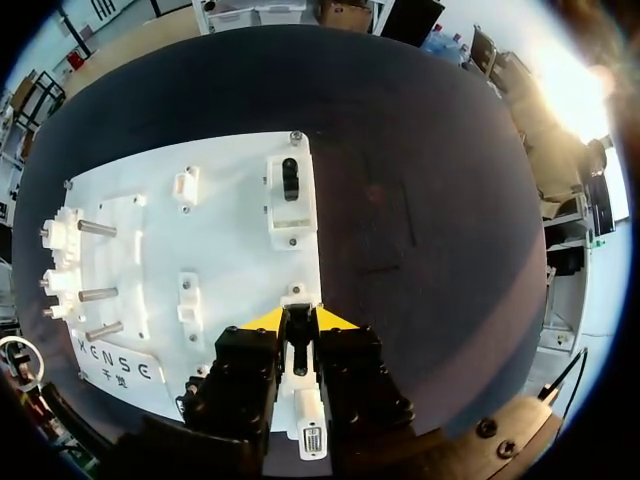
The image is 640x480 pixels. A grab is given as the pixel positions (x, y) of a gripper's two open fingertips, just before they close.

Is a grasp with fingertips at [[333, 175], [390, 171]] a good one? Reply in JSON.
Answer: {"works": false, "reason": "misses"}

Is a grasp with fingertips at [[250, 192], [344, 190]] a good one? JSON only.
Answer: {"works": true}

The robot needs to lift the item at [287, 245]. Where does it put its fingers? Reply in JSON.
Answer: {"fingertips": [[264, 197], [332, 192]]}

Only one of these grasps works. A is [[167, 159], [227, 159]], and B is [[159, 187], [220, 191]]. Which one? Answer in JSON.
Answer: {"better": "B", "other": "misses"}

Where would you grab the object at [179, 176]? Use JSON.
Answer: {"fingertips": [[169, 189], [206, 185]]}

